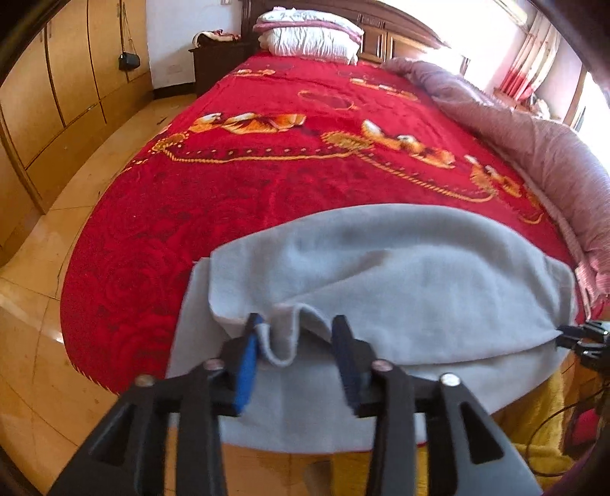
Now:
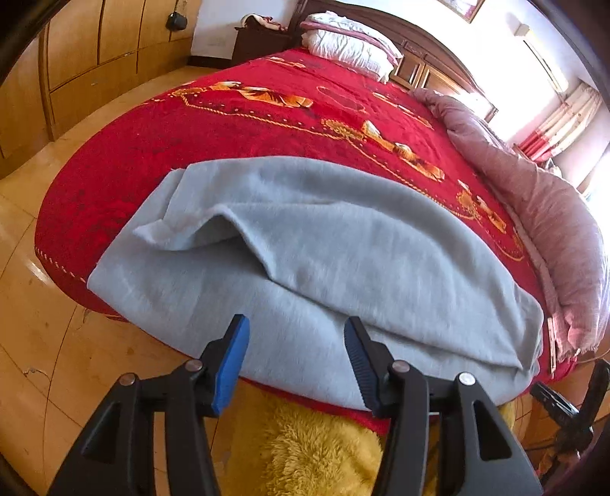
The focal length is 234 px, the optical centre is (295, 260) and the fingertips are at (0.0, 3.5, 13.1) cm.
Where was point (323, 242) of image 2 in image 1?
[383, 305]
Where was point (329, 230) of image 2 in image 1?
[387, 291]
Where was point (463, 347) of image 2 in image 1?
[514, 345]
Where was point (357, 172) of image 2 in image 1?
[394, 208]
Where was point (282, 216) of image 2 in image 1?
[343, 296]
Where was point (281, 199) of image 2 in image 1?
[327, 268]
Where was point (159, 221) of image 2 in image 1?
[212, 334]
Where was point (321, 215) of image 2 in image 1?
[377, 280]
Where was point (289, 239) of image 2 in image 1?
[354, 316]
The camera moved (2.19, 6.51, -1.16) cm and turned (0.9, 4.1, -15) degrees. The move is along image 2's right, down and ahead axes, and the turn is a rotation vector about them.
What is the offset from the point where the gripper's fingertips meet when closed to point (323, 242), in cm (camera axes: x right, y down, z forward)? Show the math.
Same point in image 1: (383, 305)
Lens distortion: small
Without the rotation = (383, 305) rotated by (-0.9, -4.1, 15) degrees = (350, 326)
Shift in y = 326 - 242 = 84 px
Pixels from centre = 326 - 260 = 66 px
Depth = (focal length × move down - pixels from centre × move ahead) / shift = (234 × 6.51 - 66 × (-1.16)) / 84 = (1523.34 - (-76.56)) / 84 = 1599.9 / 84 = 19.0 cm
Right of the camera = (x - centre x) × depth / focal length = (323 - 295) × 19.0 / 234 = 2.3 cm
Down from the camera = (y - centre y) × depth / focal length = (242 - 260) × 19.0 / 234 = -1.5 cm
From the fingertips = (right, down, depth) - fingertips = (2.3, -1.5, 19.0) - (0.0, 3.5, 13.1) = (2.3, -5.0, 5.9) cm
Would the fingertips close on that exact spot? no
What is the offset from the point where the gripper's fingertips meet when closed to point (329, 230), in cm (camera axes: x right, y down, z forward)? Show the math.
Same point in image 1: (387, 291)
Lens distortion: small
Without the rotation = (387, 291) rotated by (-0.9, -4.1, 15) degrees = (357, 314)
Shift in y = 314 - 230 = 84 px
Pixels from centre = 314 - 260 = 54 px
Depth = (focal length × move down - pixels from centre × move ahead) / shift = (234 × 6.51 - 54 × (-1.16)) / 84 = (1523.34 - (-62.64)) / 84 = 1585.98 / 84 = 18.9 cm
Right of the camera = (x - centre x) × depth / focal length = (329 - 295) × 18.9 / 234 = 2.7 cm
Down from the camera = (y - centre y) × depth / focal length = (230 - 260) × 18.9 / 234 = -2.4 cm
From the fingertips = (right, down, depth) - fingertips = (2.7, -2.4, 18.9) - (0.0, 3.5, 13.1) = (2.7, -5.9, 5.8) cm
Would the fingertips close on that exact spot? no
